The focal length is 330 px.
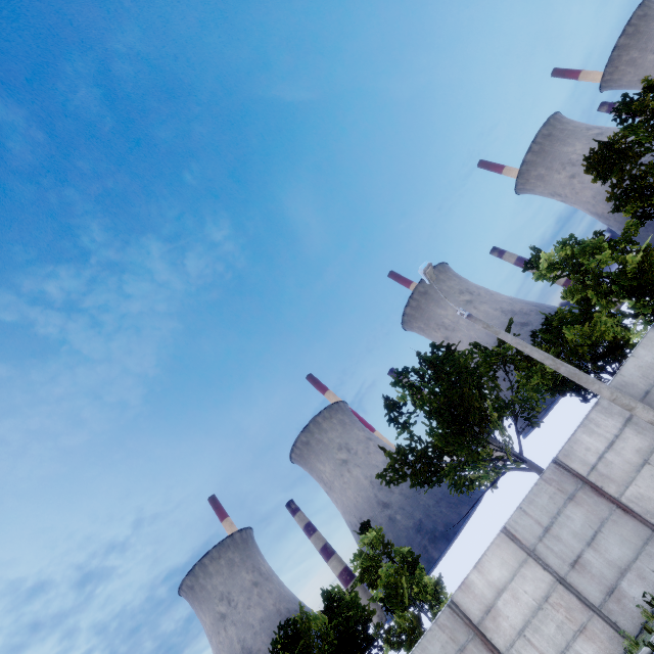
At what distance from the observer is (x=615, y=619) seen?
30.2ft

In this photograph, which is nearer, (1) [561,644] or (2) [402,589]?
(1) [561,644]

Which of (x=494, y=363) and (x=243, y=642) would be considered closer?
(x=494, y=363)

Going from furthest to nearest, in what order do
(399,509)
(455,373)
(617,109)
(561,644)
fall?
(399,509), (617,109), (455,373), (561,644)

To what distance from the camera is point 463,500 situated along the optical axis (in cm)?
7456

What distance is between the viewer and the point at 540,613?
983 cm

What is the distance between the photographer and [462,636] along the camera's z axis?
33.5ft

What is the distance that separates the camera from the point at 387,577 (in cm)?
1553

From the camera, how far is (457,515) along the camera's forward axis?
71.0 metres

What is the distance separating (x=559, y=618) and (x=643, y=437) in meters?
6.02

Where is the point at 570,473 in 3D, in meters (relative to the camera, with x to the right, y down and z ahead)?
(7.98, 4.80, 10.70)

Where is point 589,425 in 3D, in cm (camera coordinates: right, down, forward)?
(876, 330, 1093)

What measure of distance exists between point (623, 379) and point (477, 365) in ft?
22.2

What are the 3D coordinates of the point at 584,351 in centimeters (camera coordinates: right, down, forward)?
(1205, 113, 1534)

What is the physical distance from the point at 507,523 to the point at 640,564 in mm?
3359

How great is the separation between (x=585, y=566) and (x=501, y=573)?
2371 mm

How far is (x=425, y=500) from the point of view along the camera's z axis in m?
75.6

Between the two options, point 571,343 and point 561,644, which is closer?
point 561,644

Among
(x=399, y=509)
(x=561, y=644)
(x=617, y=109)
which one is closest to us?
(x=561, y=644)

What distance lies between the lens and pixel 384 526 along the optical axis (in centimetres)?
7544

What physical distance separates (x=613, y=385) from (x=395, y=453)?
30.7ft

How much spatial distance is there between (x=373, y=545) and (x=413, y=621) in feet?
10.9

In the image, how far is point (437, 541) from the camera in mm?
67938
